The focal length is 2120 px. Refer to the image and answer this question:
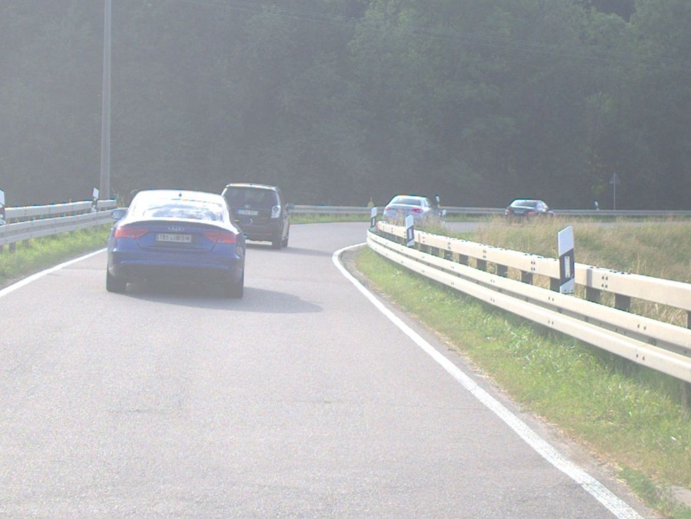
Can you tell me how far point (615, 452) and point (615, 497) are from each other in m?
1.88

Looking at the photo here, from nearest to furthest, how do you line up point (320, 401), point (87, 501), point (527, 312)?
point (87, 501) < point (320, 401) < point (527, 312)

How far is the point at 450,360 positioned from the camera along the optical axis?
17945 millimetres

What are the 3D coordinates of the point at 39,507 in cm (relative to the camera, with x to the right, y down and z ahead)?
(-137, 111, 949)

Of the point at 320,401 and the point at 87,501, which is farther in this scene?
the point at 320,401

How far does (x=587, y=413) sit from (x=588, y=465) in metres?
2.16

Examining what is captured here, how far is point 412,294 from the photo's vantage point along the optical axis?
2837cm

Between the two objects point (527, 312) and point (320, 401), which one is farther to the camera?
point (527, 312)

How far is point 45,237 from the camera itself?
37.0m

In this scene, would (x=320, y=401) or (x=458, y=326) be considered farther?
(x=458, y=326)

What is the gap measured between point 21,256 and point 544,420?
18.0 meters

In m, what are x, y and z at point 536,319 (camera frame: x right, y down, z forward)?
(1.86, 0.58, 20.79)

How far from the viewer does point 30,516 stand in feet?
30.2

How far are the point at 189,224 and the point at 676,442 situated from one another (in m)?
15.1

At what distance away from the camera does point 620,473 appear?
37.0ft

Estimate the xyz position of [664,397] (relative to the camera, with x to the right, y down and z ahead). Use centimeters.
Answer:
(208, 90, 1393)

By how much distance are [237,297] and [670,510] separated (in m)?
15.6

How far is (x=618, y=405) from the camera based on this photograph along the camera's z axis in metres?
14.1

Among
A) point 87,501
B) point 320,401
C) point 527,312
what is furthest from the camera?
point 527,312

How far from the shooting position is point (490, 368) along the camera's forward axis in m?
17.4

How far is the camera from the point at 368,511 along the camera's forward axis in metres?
9.71

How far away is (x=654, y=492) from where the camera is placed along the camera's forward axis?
10.6 meters

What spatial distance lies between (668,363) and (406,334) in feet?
18.2
